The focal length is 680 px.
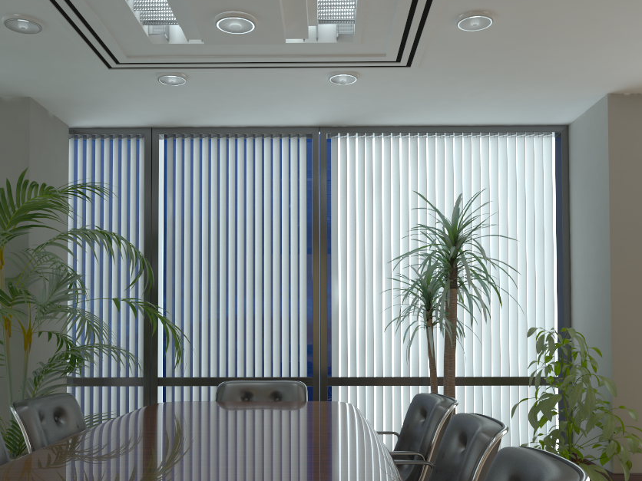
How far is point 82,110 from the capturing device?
575 centimetres

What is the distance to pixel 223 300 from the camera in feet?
20.2

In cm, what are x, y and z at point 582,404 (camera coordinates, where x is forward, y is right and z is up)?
(468, 184, -115)

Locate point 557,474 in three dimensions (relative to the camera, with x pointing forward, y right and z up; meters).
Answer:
(1.83, 0.66, -0.65)

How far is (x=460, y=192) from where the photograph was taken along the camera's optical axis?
246 inches

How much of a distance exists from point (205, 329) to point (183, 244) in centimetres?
81

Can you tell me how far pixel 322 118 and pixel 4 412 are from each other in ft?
11.5

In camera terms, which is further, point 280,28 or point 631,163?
point 631,163

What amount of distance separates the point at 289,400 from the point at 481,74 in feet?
8.81

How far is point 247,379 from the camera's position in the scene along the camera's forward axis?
598 cm

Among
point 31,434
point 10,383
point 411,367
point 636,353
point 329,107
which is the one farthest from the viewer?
point 411,367

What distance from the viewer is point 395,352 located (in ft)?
20.0

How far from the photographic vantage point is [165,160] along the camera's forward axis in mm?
6357

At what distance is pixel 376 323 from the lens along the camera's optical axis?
613 centimetres

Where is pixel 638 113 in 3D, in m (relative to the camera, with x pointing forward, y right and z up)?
(5.34, 2.45, 0.97)

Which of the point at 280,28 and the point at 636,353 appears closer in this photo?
the point at 280,28

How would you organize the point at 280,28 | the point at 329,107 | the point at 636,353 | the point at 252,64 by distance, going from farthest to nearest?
the point at 329,107
the point at 636,353
the point at 252,64
the point at 280,28

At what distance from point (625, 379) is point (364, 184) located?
2736 mm

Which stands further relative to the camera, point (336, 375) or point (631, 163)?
point (336, 375)

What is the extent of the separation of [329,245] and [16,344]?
9.05ft

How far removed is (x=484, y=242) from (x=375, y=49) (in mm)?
2402

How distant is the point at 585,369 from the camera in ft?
16.1

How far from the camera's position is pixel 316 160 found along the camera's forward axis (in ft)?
20.3
